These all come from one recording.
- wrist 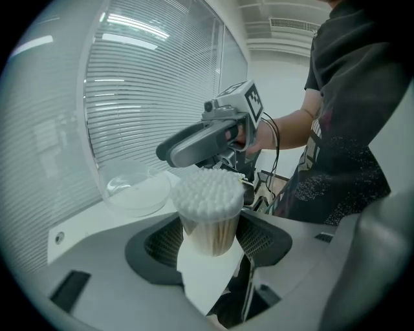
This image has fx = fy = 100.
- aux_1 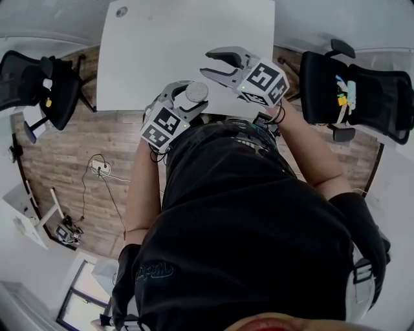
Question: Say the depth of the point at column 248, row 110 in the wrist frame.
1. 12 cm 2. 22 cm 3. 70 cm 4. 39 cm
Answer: 1. 12 cm

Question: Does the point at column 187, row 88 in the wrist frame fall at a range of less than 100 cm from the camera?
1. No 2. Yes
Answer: 2. Yes

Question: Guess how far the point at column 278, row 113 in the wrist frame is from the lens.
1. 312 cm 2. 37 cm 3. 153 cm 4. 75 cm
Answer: 3. 153 cm

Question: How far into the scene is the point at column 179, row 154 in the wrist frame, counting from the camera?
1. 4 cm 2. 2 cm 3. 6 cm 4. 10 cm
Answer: 4. 10 cm

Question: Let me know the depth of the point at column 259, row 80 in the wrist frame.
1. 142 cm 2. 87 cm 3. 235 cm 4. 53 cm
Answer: 1. 142 cm

